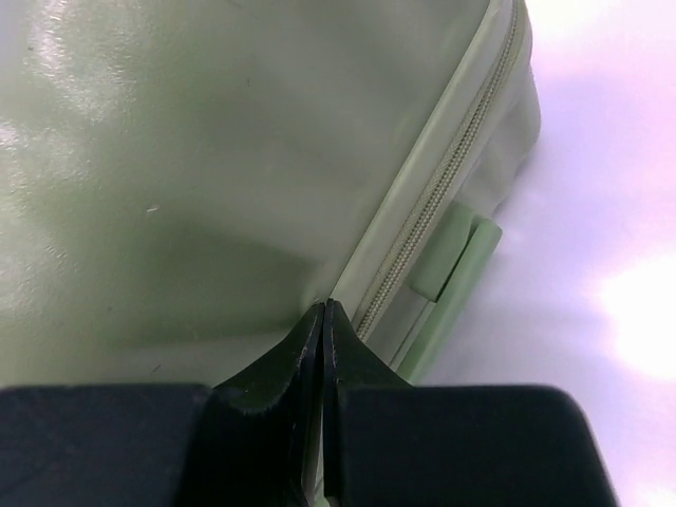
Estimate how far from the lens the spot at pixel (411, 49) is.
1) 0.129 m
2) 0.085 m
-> 1
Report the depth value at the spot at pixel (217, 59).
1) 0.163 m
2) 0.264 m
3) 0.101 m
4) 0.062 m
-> 3
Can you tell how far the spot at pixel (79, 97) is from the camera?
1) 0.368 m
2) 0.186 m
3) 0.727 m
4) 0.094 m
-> 4
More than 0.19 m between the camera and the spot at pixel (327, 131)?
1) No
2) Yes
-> 1
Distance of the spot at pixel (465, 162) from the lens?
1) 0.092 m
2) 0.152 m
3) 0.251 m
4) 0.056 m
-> 2
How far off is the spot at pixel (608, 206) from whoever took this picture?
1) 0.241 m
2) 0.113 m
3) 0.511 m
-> 1
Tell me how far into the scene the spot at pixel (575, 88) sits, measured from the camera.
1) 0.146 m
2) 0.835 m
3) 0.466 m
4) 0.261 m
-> 4
